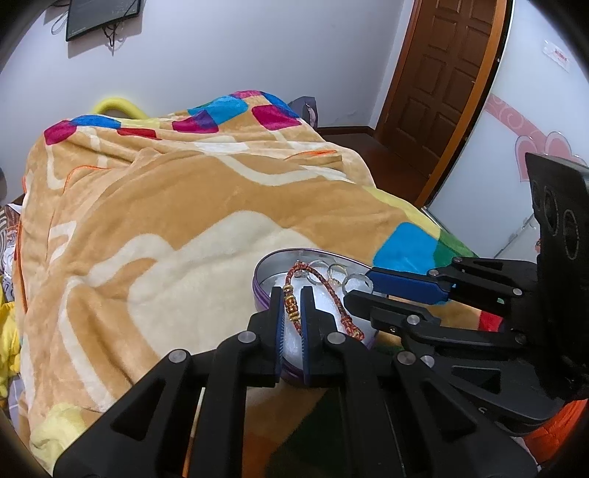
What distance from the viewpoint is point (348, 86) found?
1477mm

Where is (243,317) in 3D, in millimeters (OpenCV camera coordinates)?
(-39, 62, 161)

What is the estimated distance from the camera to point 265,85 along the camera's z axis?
1.171 metres

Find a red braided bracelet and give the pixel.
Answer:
[333,294]

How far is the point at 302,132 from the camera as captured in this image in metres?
0.541

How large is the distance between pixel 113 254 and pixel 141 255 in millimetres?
32

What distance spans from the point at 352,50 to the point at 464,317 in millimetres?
1807

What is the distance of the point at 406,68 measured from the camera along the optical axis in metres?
1.316

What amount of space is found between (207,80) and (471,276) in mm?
1369

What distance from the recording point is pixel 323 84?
1.362 metres

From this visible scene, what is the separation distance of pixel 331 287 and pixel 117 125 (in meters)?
0.591

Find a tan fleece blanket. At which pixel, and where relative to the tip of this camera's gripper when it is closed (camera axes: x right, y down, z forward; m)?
(154, 206), offset (-0.137, -0.065, 0.060)

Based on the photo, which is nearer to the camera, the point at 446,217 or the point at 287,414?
the point at 287,414

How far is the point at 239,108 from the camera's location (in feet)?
1.732

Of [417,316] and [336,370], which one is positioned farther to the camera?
[417,316]

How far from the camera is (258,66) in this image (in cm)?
104.4

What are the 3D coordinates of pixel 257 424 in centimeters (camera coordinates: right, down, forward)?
(-2.3, 11.8, 10.4)

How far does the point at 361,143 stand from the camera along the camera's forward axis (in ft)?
5.923

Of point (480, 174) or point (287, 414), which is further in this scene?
point (480, 174)
